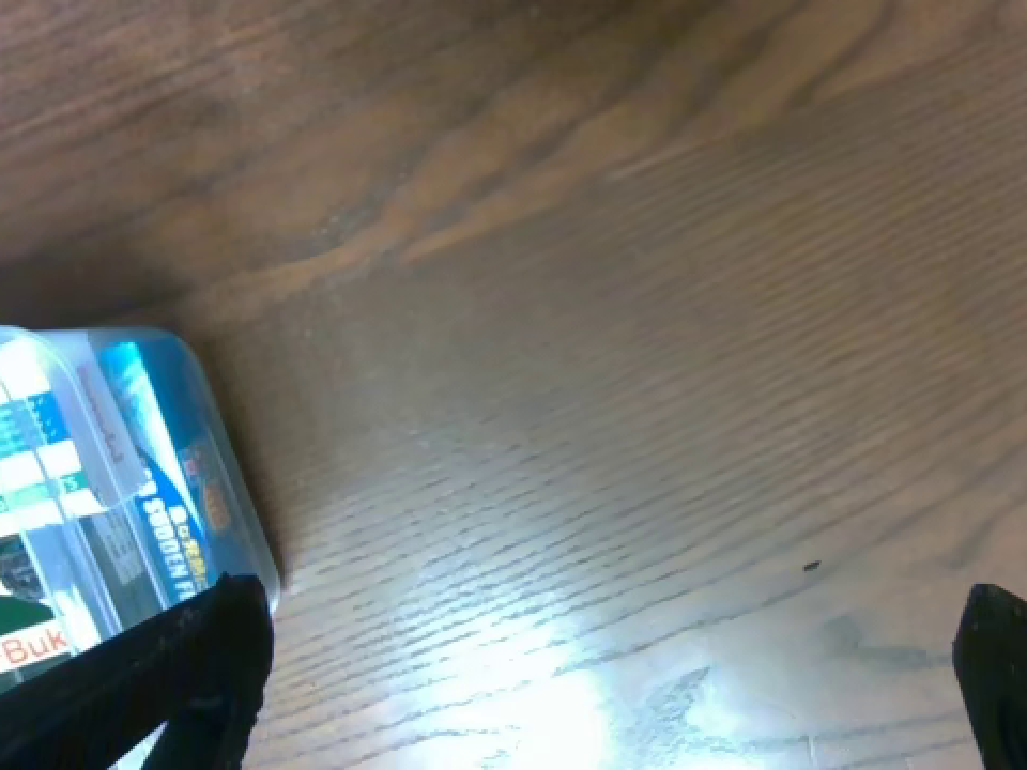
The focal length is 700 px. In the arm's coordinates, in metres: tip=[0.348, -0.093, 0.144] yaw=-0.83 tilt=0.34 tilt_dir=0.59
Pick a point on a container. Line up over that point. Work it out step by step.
Container: pixel (93, 503)
Where the gripper would land: (591, 437)
Error right in the picture ≈ -0.141 m
Error up in the picture ≈ -0.009 m
Picture right, in the arm's axes = (cos(yaw), sin(yaw)) = (cos(-0.83), sin(-0.83)) = (0.675, -0.738)
Picture up, in the arm's axes = (-sin(yaw), cos(yaw)) = (0.738, 0.675)
Move = error right * picture right + error up * picture up = -0.141 * (0.675, -0.738) + (-0.009) * (0.738, 0.675) = (-0.102, 0.098) m
Target = tip + move = (0.348, -0.093) + (-0.102, 0.098) = (0.246, 0.005) m
Length of the move = sqrt((-0.102)^2 + 0.098^2) = 0.141 m
Lined up before the move (within 0.02 m)? 0.141 >= 0.02, so no
